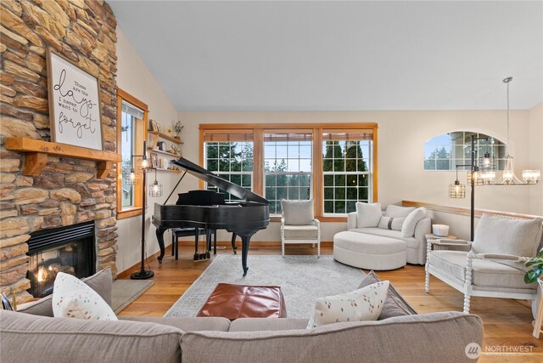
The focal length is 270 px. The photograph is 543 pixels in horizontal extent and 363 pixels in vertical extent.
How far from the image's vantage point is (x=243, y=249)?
11.9 ft

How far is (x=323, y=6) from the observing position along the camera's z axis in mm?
3211

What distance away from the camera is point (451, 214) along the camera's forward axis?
4121 millimetres

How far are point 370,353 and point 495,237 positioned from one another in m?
2.72

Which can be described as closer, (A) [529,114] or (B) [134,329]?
(B) [134,329]

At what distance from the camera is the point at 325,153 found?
17.9 ft

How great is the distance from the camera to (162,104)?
474 cm

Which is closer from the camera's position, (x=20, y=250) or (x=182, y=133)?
(x=20, y=250)

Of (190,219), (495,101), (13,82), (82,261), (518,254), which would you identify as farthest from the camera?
(495,101)

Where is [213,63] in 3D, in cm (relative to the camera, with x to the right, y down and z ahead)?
(-88, -179, 412)

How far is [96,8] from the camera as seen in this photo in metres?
2.98

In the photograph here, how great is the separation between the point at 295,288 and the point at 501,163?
503 cm

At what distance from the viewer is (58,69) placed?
7.84 ft

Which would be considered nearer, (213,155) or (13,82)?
(13,82)

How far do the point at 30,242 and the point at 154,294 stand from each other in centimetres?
128

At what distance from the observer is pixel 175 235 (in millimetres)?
4211

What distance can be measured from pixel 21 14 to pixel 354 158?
499 cm

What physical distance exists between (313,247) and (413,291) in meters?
2.10

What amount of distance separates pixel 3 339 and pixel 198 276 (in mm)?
2917

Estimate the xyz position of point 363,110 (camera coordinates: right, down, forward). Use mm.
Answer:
(1798, -1376, 5297)

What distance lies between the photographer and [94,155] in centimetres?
273

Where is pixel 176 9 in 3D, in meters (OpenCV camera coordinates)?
(-1.15, -2.06, 3.26)

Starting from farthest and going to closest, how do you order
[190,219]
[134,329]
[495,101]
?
[495,101]
[190,219]
[134,329]
